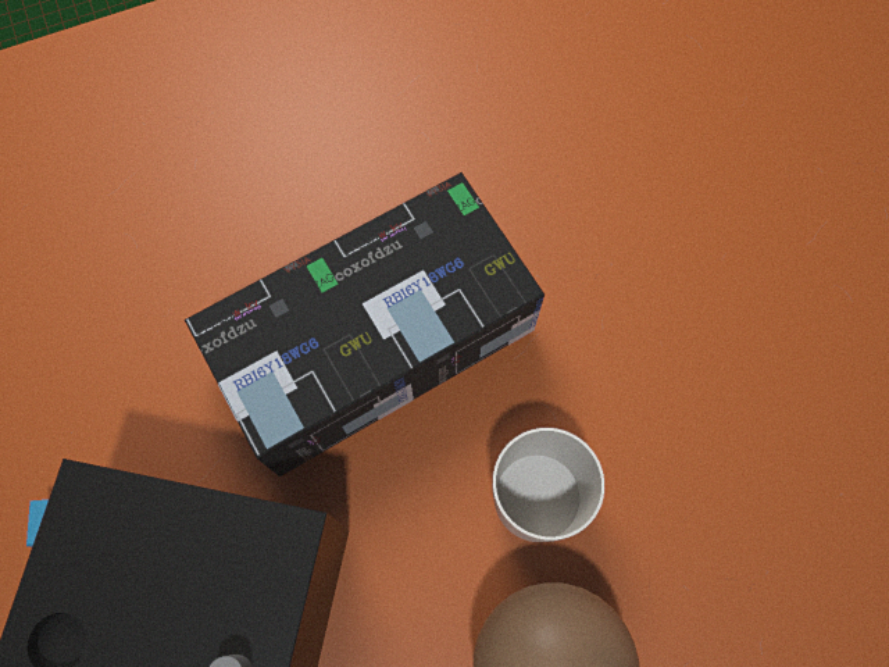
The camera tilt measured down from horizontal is 71 degrees.
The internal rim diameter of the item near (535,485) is 4 centimetres.
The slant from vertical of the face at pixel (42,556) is 90 degrees.
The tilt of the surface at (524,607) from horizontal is 55 degrees.
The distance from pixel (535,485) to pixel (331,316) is 12 centimetres.
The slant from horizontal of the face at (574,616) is 39 degrees.
